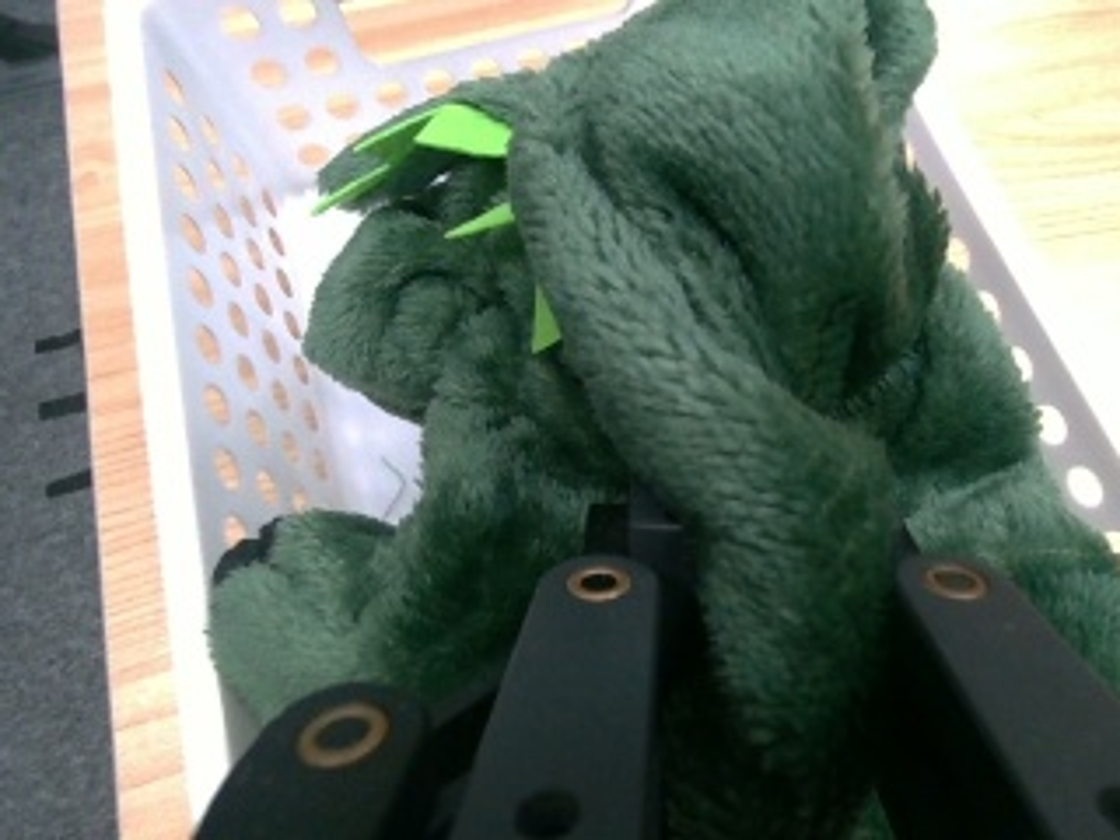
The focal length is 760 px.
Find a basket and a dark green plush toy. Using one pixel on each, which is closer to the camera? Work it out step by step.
Basket: at (250, 85), depth ≈ 20.0 cm
Dark green plush toy: at (645, 295), depth ≈ 7.8 cm
Comparison: 7.8 < 20.0
Answer: dark green plush toy
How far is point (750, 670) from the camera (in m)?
0.07
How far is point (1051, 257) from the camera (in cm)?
24.1
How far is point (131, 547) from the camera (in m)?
0.20
